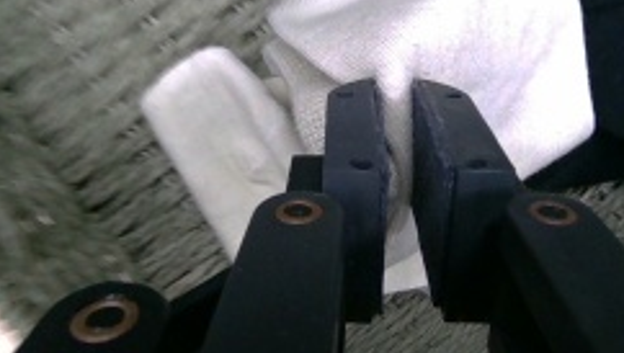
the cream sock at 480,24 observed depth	12.8 cm
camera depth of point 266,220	7.5 cm
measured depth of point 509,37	13.4 cm
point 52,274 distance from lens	14.7 cm
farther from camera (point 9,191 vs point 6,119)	point 6,119
